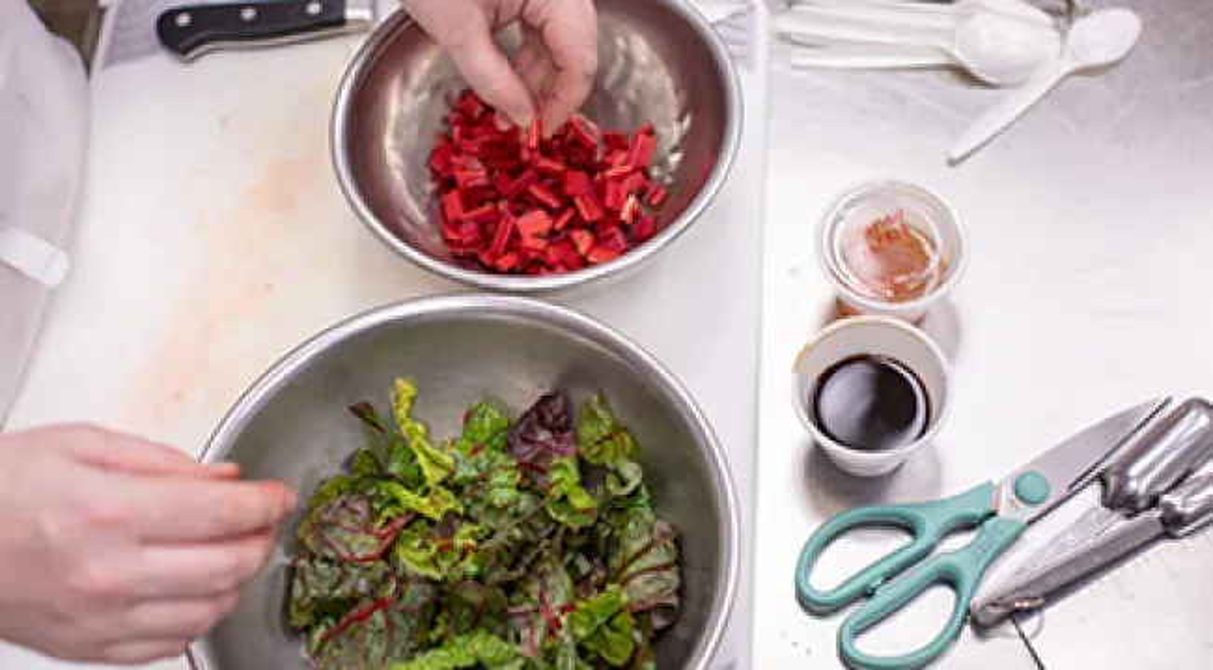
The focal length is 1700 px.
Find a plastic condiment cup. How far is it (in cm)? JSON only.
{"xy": [872, 346], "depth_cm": 75.3}
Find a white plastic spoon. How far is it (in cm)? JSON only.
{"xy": [962, 43], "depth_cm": 84.1}
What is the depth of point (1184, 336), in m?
0.792
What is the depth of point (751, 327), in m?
0.780
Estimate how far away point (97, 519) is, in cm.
57.4
